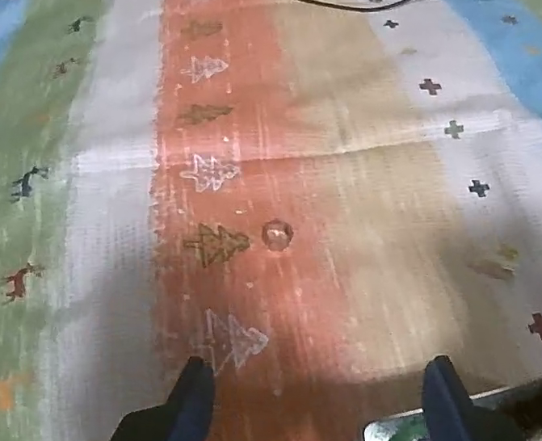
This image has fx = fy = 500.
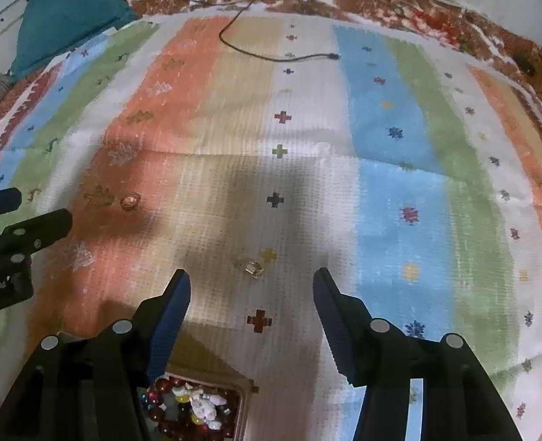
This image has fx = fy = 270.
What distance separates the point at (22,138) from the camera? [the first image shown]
38.1 centimeters
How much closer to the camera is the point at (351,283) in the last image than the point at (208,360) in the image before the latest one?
4.2 centimeters
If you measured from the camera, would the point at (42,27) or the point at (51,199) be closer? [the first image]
the point at (51,199)
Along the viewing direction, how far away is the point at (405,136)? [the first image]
36.5 centimeters
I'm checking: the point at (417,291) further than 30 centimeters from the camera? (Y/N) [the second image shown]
N
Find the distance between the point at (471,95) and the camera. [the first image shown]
39.4 centimeters
